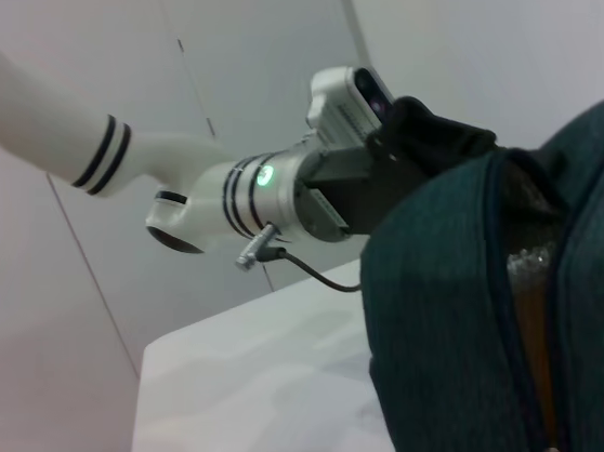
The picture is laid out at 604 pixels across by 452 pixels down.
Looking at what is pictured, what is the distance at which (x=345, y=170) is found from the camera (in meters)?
0.362

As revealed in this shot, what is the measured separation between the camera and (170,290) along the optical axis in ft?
4.895

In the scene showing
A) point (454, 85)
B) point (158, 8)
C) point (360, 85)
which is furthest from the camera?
point (158, 8)

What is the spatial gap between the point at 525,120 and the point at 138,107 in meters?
0.841

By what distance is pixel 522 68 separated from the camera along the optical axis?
0.833 metres

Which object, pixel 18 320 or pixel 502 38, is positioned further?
pixel 18 320

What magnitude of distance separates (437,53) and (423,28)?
0.180 ft

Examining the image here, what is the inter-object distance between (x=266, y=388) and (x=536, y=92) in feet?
1.708

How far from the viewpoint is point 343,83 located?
41.9 centimetres

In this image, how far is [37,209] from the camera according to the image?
4.748ft

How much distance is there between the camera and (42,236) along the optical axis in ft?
4.798

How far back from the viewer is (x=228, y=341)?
679 mm

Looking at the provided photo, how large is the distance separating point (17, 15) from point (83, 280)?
57.2 centimetres

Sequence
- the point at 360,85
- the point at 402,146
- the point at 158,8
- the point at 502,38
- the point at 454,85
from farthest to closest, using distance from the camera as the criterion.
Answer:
the point at 158,8 → the point at 454,85 → the point at 502,38 → the point at 360,85 → the point at 402,146

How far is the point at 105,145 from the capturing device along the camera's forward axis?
477mm

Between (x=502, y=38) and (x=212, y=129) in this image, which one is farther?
(x=212, y=129)

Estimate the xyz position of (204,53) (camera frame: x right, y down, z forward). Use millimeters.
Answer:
(-204, -361, 1382)

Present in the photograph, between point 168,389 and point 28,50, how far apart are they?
3.321ft

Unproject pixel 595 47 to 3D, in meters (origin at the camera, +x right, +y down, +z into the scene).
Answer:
(0.313, -0.191, 0.697)

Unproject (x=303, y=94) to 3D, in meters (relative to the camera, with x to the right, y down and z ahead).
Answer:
(0.004, -0.282, 1.405)

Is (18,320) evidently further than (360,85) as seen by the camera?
Yes

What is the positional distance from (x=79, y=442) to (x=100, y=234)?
0.525 m

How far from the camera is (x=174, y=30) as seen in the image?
1371mm
